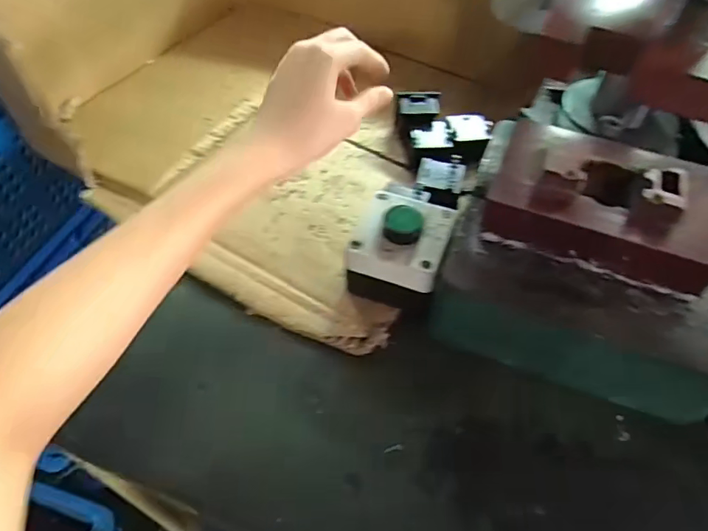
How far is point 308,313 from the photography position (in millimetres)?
378

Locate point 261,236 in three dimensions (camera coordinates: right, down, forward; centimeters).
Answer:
(-7.5, -2.4, 41.4)

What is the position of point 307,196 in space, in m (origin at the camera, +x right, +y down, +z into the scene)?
(-0.041, -0.061, 0.447)

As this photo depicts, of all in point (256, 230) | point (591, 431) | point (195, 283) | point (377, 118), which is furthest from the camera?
point (377, 118)

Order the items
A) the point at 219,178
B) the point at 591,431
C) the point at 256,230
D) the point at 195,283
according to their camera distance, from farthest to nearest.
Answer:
1. the point at 256,230
2. the point at 195,283
3. the point at 591,431
4. the point at 219,178

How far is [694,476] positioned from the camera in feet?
1.045

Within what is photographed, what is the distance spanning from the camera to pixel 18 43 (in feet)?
1.429

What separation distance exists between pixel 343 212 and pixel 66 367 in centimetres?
24.8

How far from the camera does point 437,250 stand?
348mm

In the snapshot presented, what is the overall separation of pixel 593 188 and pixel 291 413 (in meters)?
0.269

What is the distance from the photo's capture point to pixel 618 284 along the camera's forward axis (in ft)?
1.046

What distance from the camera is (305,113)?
318mm

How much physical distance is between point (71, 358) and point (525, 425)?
27.4cm

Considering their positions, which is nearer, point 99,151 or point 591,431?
point 591,431

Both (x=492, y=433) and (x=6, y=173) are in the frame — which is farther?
(x=6, y=173)

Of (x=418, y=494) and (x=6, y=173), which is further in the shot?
(x=6, y=173)

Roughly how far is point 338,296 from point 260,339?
68mm

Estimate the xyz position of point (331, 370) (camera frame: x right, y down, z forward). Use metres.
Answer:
(-0.015, 0.073, 0.351)

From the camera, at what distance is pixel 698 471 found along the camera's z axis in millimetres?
319

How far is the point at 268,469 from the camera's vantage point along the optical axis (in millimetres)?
322

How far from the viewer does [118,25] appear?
0.520 meters

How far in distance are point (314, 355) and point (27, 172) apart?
0.409m

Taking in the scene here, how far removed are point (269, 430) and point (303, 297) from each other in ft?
0.330
